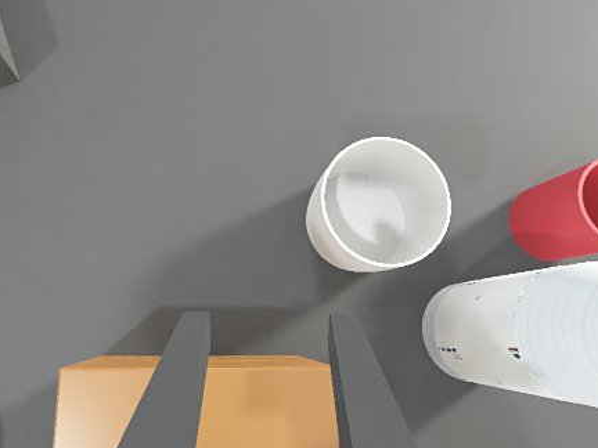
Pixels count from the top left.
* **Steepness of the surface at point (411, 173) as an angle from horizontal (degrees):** 88
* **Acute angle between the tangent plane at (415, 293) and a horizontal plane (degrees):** 0
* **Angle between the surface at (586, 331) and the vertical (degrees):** 20
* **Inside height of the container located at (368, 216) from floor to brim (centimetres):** 5
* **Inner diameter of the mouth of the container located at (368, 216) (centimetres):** 5
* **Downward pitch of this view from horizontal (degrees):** 76
